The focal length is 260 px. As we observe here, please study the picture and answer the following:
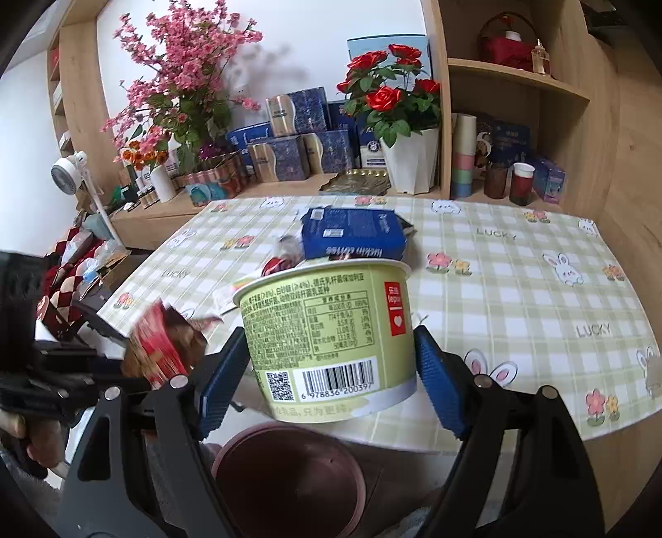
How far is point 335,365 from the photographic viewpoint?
76 millimetres

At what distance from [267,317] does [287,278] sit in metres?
0.016

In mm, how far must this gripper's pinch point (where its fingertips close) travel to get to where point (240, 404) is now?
218

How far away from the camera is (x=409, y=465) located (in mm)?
502

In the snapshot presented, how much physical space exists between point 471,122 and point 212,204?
32.35 inches

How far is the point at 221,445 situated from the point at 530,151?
4.703 ft

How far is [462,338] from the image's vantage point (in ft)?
0.936

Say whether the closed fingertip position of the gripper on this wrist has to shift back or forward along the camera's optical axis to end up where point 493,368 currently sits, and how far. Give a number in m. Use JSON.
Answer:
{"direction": "forward", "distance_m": 0.112}

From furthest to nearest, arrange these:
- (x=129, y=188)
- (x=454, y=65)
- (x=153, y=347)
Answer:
(x=129, y=188), (x=454, y=65), (x=153, y=347)

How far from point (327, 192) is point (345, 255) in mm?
446

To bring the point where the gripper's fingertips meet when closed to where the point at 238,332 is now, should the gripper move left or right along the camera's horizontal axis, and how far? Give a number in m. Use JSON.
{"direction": "left", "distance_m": 0.043}

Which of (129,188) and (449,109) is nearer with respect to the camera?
(449,109)

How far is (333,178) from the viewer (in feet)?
2.703

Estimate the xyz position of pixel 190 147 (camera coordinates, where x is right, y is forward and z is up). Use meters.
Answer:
(-0.675, 0.992, 0.562)

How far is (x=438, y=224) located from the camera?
19.34 inches

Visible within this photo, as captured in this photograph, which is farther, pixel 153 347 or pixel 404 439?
pixel 404 439

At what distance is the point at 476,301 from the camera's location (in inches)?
12.83

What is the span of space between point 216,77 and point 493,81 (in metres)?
1.063

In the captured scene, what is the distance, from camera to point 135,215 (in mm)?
1106

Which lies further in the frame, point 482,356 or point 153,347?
point 482,356

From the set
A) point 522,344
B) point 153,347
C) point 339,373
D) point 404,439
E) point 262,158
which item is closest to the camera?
point 339,373

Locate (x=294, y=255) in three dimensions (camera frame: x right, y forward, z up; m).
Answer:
(-0.061, 0.422, 0.016)

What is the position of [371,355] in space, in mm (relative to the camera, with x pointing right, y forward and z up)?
(13, 79, -29)

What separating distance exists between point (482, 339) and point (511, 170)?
732 mm

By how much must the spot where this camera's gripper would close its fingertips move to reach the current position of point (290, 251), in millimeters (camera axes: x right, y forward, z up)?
(-70, 299, 60)

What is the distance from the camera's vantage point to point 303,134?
0.815m

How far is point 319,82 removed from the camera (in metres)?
0.801
